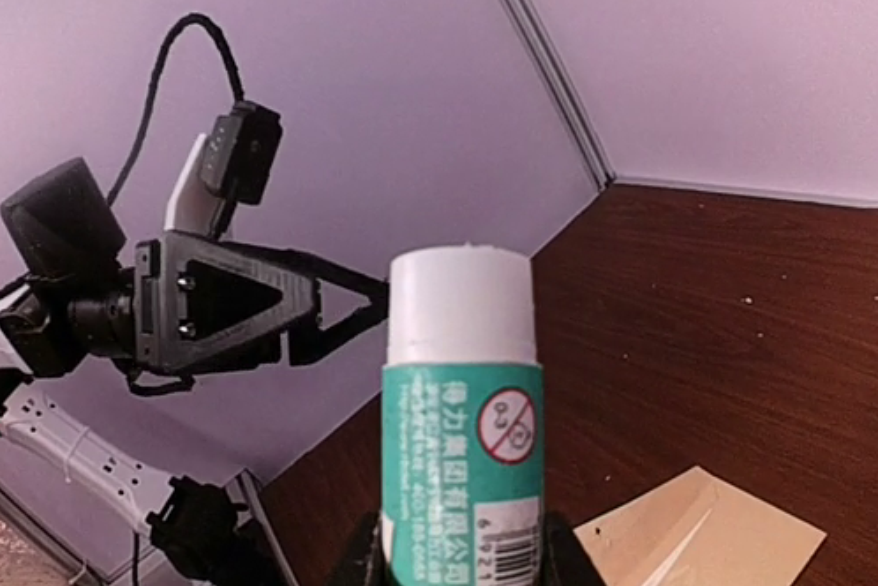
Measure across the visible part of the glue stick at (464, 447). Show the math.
Physical span: about 2.1 cm
Opposite edges: (383, 447), (542, 447)
Apparent span = 542 - 383 = 159 px
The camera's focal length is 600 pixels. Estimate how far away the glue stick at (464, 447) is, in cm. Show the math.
Depth = focal length * physical span / apparent span = 600 * 2.1 / 159 = 7.9 cm
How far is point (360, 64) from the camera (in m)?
0.773
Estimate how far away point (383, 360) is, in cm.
81.6
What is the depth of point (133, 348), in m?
0.301
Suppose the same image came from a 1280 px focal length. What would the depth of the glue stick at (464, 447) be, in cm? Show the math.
Depth = focal length * physical span / apparent span = 1280 * 2.1 / 159 = 16.9 cm
